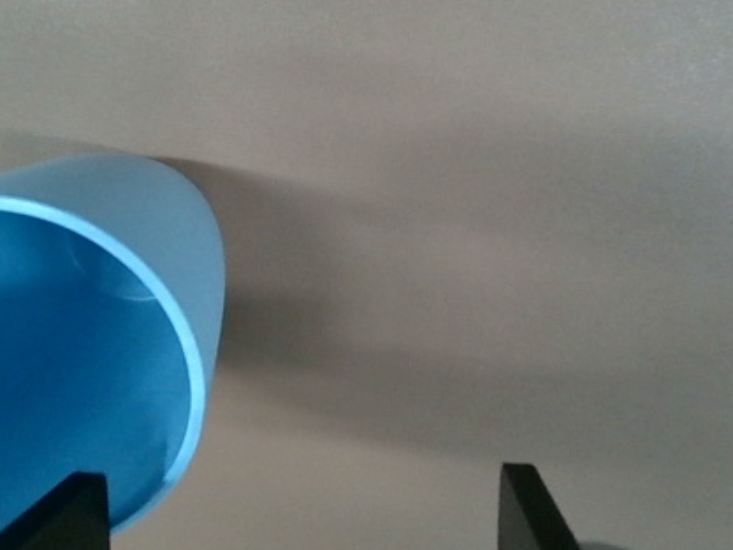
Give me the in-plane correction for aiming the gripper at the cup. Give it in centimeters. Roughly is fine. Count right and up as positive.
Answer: (-9, 3)
